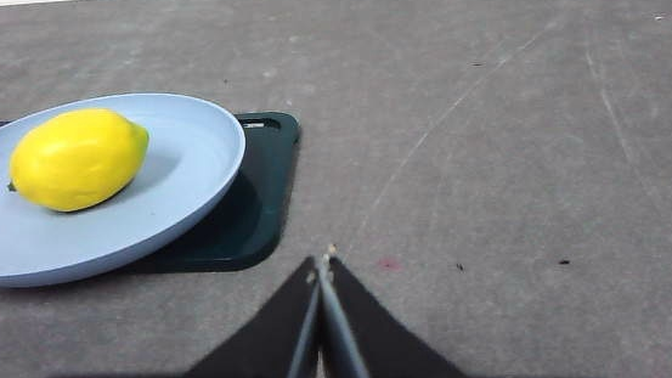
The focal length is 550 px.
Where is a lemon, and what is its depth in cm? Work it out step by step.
Location: (83, 154)
Endpoints: (78, 109), (78, 209)
Apparent span = 209 − 109 = 100 px
Physical span ≈ 6.0 cm
Depth = focal length × physical span ÷ apparent span = 550 × 6.0 ÷ 100 = 33.0 cm
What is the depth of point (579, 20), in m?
0.54
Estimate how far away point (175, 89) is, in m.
0.50
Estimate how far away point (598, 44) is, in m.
0.49
